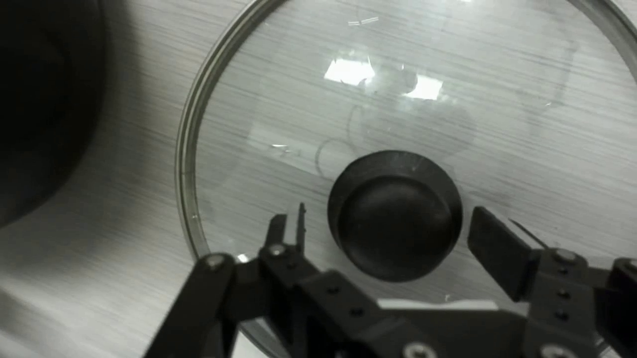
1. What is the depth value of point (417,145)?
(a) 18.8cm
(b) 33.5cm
a
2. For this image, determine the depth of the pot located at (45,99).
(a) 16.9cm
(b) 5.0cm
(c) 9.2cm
a
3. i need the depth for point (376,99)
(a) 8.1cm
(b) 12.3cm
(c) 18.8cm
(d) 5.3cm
c
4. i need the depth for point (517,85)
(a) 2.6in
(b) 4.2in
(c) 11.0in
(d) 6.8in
d
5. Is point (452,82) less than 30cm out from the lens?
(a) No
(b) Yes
b
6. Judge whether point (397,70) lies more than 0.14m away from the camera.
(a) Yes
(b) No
a
